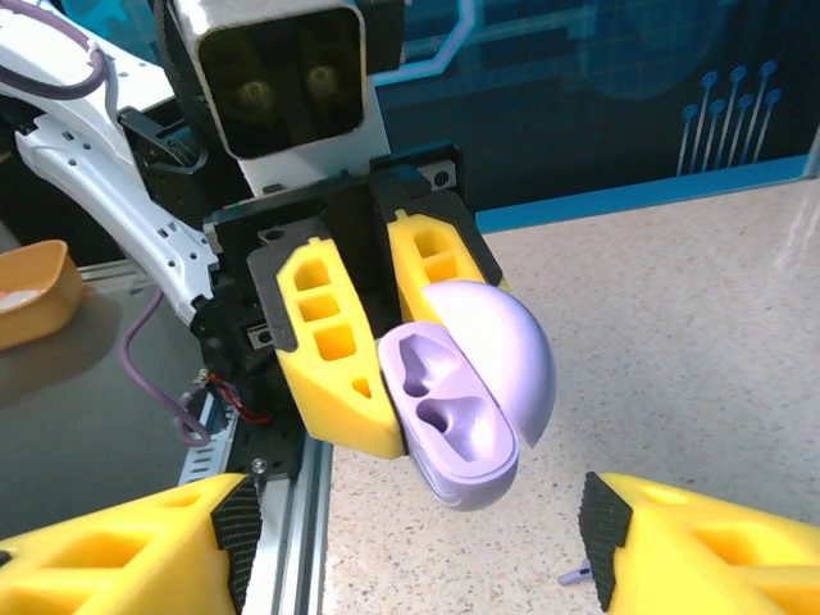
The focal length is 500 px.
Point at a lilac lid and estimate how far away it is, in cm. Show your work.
Location: (500, 336)
Opposite edges: (461, 280), (550, 411)
Size in pixels = sqrt((550 - 461)^2 + (411 - 280)^2) = 158 px
Physical size ≈ 3.5 cm
Depth = focal length * physical size / size in pixels = 500 * 3.5 / 158 = 11.1 cm
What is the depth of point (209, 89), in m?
0.12
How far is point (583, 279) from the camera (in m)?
0.60
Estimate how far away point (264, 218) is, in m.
0.17
